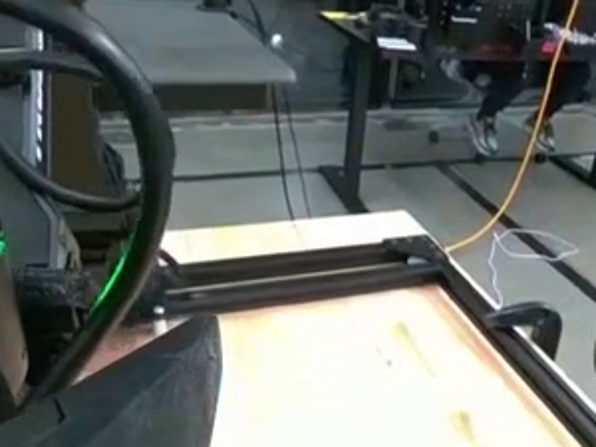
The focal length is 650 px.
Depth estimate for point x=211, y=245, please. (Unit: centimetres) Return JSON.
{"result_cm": 76.3}
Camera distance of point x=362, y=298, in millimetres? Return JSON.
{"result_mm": 693}
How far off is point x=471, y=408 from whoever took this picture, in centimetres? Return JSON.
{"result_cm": 54.8}
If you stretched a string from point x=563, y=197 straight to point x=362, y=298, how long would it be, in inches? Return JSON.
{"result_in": 107.1}
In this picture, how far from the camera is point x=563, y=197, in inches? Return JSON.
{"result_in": 121.9}
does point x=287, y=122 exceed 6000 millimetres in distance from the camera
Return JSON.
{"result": false}
